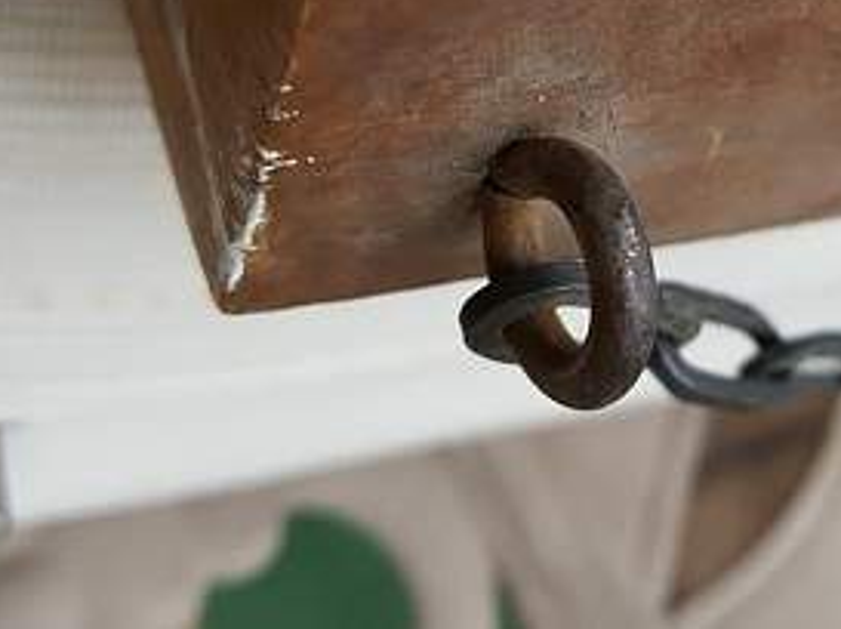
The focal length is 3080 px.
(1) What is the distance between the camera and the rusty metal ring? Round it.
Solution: 19 inches
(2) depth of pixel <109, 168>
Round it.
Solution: 22 inches
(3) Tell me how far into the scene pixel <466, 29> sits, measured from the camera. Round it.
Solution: 18 inches
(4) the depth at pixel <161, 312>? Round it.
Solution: 23 inches
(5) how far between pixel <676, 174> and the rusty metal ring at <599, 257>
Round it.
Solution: 2 inches
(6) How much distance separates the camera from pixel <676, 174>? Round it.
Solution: 21 inches
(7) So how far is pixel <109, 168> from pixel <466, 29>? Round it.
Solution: 5 inches
